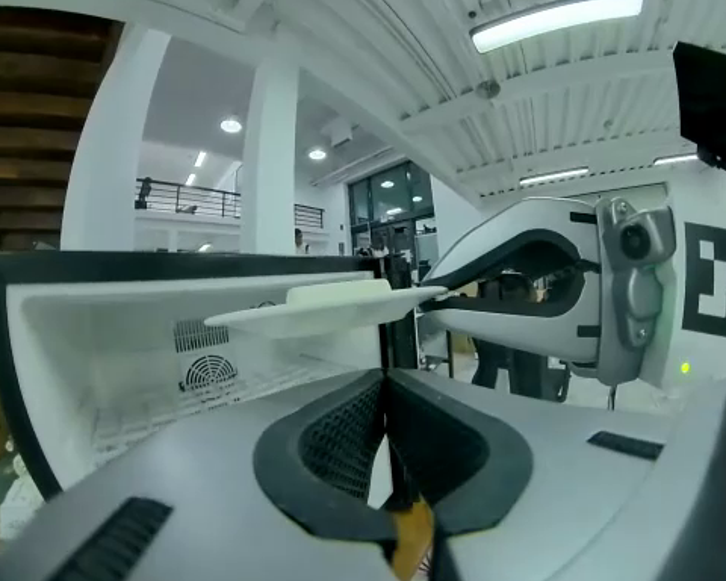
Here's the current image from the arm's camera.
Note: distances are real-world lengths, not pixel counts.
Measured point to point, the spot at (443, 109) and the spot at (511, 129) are 1.77 m apart.
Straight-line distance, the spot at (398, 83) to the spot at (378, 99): 0.38 m.
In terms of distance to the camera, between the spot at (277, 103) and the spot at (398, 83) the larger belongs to the spot at (398, 83).
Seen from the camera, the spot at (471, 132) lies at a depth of 3.55 m.
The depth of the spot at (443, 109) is 2.77 m.
